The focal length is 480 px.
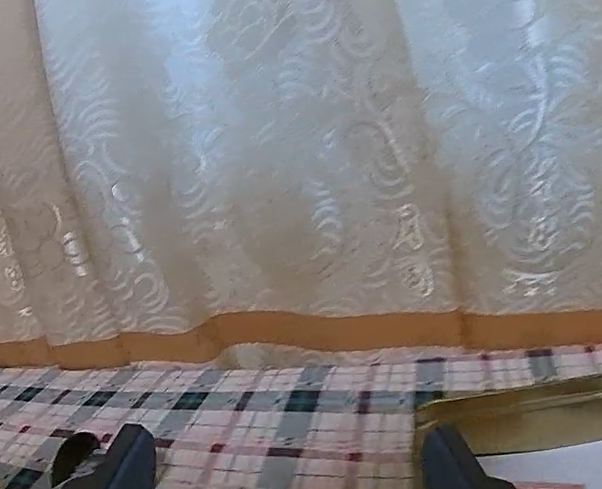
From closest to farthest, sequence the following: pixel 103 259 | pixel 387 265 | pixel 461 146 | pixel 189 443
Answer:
pixel 189 443
pixel 461 146
pixel 387 265
pixel 103 259

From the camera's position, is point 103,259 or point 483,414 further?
point 103,259

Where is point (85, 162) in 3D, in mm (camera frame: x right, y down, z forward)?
(-159, -65, 333)

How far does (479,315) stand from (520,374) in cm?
5.6

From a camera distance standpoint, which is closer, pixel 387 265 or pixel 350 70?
pixel 350 70

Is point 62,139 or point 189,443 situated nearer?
point 189,443

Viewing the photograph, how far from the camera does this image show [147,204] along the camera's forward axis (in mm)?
355

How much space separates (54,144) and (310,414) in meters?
0.28

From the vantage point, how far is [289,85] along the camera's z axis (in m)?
0.32

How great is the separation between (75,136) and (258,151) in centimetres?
13.8

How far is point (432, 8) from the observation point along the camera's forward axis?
28.8 centimetres

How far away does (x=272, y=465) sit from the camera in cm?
25.5

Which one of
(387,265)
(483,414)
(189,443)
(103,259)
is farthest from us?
(103,259)

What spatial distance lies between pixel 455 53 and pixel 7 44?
13.53 inches

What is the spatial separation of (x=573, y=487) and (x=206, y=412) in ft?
0.79

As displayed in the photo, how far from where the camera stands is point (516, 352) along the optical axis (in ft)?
1.10

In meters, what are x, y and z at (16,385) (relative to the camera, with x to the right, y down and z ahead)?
(-0.275, 0.129, 0.393)

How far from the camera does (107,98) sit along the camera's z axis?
1.072 ft

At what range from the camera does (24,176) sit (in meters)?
0.35

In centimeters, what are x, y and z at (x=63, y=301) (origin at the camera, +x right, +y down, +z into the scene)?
(-21.2, 4.7, 39.3)

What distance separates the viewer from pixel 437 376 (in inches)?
12.75

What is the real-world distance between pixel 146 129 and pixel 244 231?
0.11 metres

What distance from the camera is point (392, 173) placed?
313 mm
